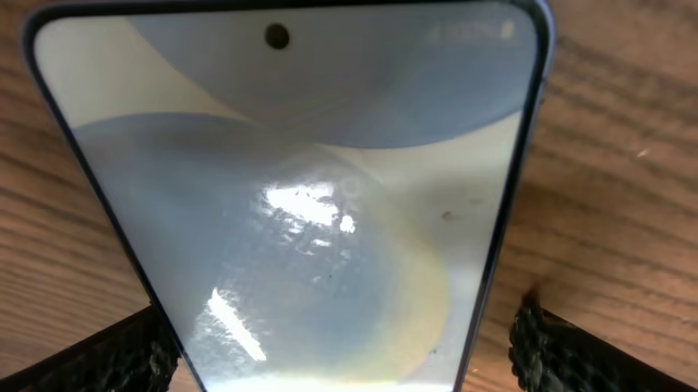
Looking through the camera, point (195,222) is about 2.9 inches away.
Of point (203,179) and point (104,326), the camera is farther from point (104,326).
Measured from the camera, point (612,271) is 3.4 inches away.
